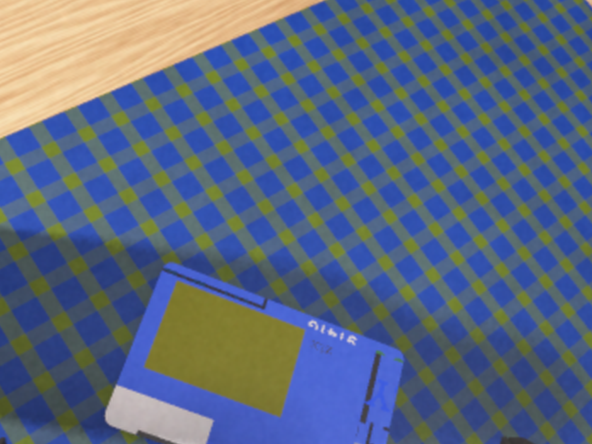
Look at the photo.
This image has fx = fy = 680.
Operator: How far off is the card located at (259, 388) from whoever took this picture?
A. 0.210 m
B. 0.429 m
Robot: A
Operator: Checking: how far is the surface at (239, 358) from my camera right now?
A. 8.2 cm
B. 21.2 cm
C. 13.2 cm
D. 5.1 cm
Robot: B
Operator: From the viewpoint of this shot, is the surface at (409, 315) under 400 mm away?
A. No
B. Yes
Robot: B
